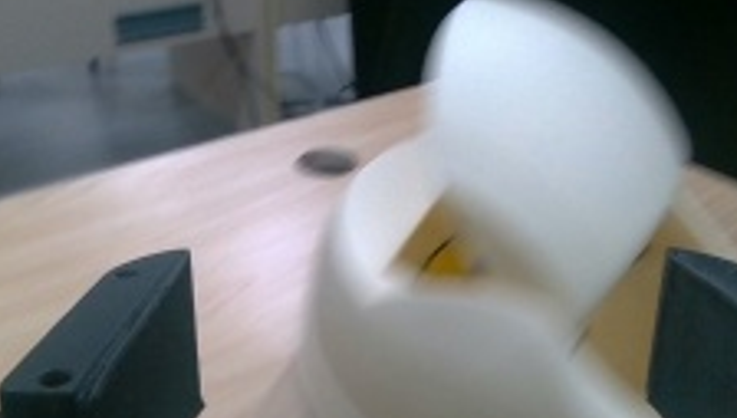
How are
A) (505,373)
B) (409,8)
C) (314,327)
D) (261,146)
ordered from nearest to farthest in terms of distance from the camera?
(505,373), (314,327), (261,146), (409,8)

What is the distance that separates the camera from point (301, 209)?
51.2 centimetres

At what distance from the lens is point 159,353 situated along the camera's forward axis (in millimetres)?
84

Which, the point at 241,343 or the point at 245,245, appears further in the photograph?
the point at 245,245

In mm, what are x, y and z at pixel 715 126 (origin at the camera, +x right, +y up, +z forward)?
(612, 143, 1283)

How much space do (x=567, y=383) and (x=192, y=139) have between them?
1.817 m

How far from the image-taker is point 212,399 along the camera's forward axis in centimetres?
35.0

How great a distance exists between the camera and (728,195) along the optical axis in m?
0.566

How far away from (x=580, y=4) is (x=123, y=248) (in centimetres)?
123.2

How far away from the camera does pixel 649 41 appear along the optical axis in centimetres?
134.4

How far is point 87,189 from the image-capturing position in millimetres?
520

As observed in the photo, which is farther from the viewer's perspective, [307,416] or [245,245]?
[245,245]

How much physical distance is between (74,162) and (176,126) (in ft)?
1.026

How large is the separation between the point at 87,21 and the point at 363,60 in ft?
1.927

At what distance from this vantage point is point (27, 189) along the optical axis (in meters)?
1.619

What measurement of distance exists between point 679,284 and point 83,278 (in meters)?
0.396

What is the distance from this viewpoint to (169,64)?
2148 mm

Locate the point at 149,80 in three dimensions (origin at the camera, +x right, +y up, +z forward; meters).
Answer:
(-0.677, 0.394, 2.210)

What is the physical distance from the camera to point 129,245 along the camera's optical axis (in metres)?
0.459

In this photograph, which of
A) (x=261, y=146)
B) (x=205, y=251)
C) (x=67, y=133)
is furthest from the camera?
(x=67, y=133)

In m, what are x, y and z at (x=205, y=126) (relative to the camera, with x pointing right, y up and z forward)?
(-0.448, 0.224, 1.964)

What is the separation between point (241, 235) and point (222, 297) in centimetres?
6.7
